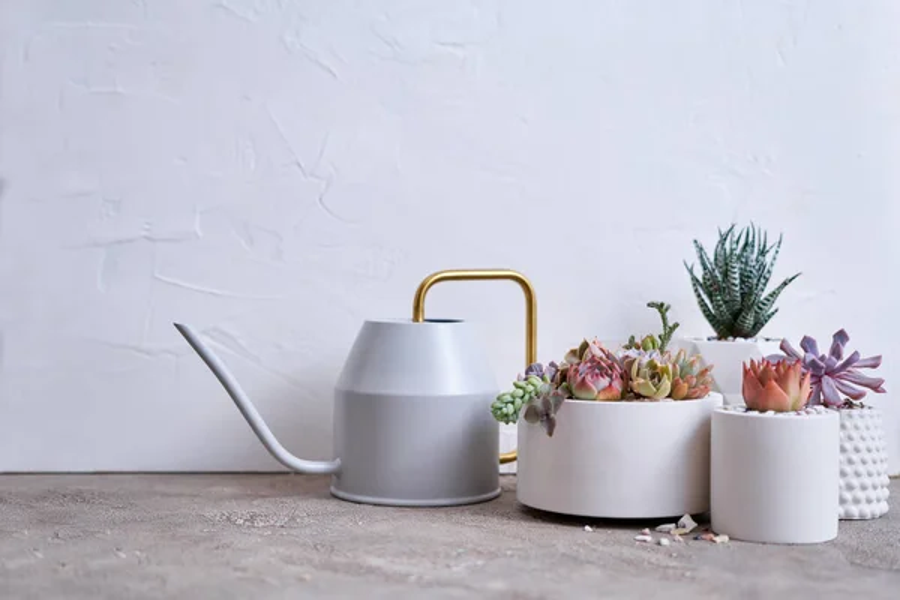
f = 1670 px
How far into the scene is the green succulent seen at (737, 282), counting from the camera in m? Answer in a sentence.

That's 1.41 m.

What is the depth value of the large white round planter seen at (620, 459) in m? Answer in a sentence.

It's roughly 1.22 m from the lens.

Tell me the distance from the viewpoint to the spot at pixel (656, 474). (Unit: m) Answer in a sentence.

It's about 1.23 m away.

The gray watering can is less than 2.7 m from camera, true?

Yes.

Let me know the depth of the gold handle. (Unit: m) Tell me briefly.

1.39 m from the camera.

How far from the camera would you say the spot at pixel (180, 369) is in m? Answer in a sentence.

It's about 1.47 m away.

